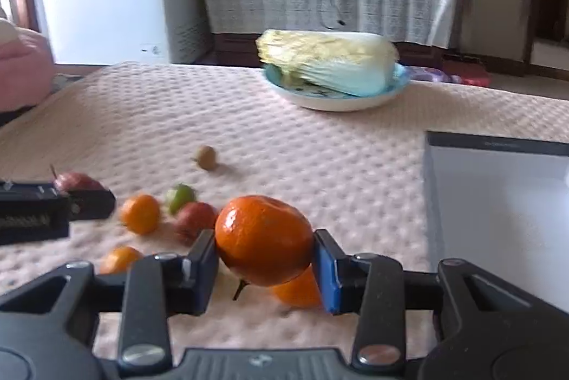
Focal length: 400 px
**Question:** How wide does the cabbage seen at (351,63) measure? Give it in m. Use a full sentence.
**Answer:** To fit around the cabbage seen at (351,63), the fingers should spread 0.075m.

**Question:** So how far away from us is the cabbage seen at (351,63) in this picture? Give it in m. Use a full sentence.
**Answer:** Seen from the camera, the cabbage seen at (351,63) lies at a depth of 0.492m.

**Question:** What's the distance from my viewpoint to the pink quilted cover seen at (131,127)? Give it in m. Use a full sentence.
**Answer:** The camera is separated from the pink quilted cover seen at (131,127) by 0.494m.

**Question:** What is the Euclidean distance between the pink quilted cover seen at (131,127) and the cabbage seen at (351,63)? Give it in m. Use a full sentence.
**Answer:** distance from the pink quilted cover seen at (131,127) to the cabbage seen at (351,63) is roughly 0.290m

